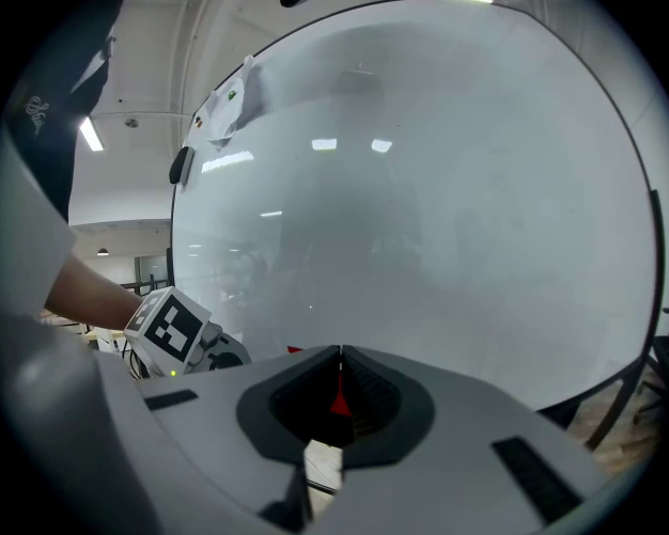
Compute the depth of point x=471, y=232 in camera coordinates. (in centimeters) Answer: around 11.7 centimeters
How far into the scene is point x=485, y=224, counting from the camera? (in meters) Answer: around 0.111 meters
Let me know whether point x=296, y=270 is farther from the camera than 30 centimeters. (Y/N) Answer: N
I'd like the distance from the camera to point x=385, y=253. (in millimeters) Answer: around 151 millimeters
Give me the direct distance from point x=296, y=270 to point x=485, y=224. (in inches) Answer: around 8.1 inches
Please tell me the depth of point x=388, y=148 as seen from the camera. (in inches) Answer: around 5.6 inches
